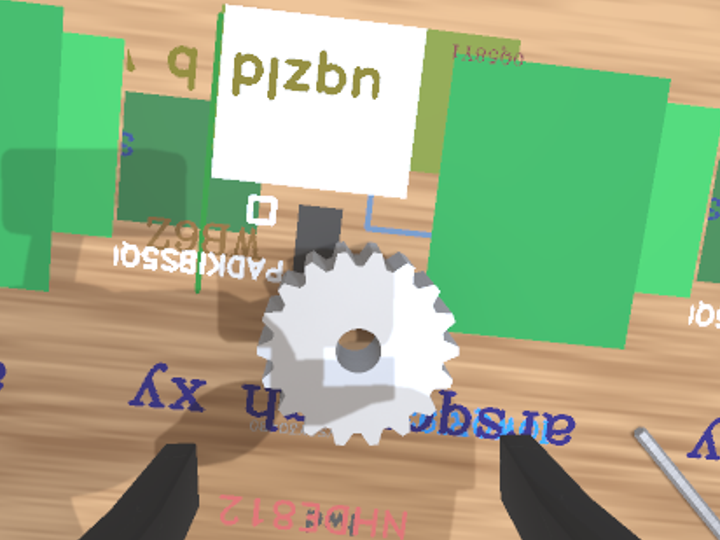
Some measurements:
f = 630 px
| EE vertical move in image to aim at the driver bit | Down. |
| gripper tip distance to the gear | 6.7 cm. |
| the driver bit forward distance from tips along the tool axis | 9.0 cm. |
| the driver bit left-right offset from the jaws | Right: 12.0 cm. |
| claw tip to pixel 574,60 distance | 14.8 cm. |
